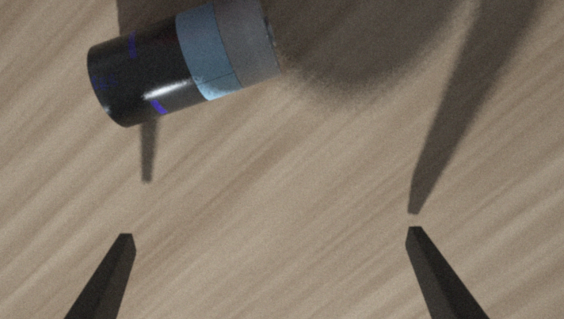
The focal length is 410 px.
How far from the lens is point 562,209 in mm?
137

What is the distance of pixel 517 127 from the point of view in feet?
0.436

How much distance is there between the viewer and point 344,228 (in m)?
0.141

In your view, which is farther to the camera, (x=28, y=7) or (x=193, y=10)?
(x=28, y=7)

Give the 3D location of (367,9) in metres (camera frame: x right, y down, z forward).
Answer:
(0.026, -0.046, 0.128)

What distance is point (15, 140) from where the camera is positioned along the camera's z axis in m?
0.140

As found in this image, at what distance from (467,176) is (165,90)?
9.8 cm

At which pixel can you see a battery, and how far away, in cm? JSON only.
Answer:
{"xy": [184, 59], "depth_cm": 10.8}

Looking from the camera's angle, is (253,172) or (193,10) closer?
(193,10)

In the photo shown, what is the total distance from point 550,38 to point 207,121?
109 mm

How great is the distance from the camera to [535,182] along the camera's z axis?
136 mm

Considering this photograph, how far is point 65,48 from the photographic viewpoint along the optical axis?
0.439ft

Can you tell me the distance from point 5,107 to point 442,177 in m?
0.150

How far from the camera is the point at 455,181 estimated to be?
0.137 m

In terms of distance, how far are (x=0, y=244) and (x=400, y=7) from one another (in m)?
0.162

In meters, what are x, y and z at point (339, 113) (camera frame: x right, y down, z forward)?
(0.018, -0.015, 0.134)

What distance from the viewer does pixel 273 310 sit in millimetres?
148
